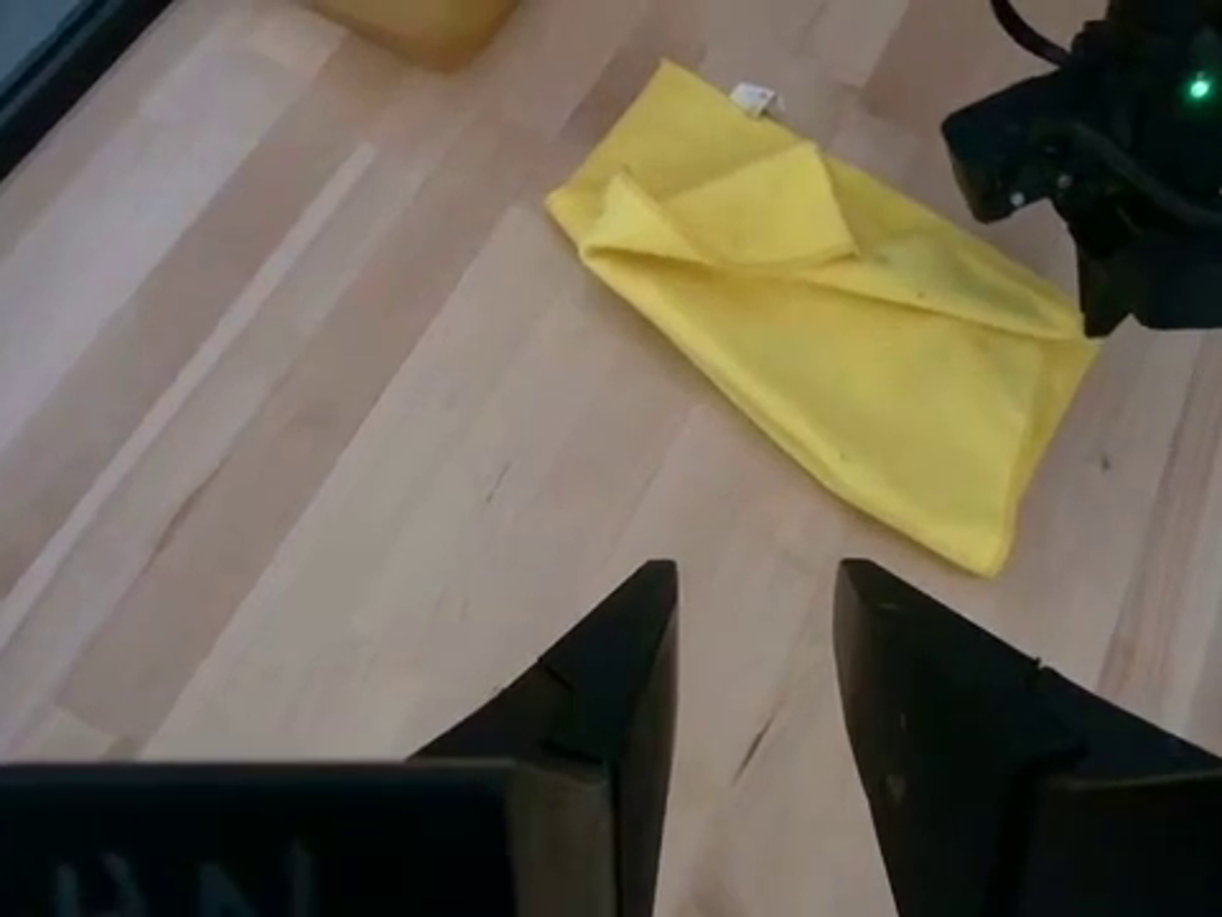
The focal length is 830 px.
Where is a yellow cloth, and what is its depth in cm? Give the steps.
Location: (884, 342)
Edge pixels: (580, 171), (1043, 448)
Apparent span = √((1043 - 580)² + (448 - 171)²) = 540 px
Physical span ≈ 28.9 cm
Distance = focal length × physical span / apparent span = 830 × 28.9 / 540 = 44.4 cm
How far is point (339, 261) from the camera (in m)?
0.433
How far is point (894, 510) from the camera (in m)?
0.399
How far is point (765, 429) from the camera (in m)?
0.416
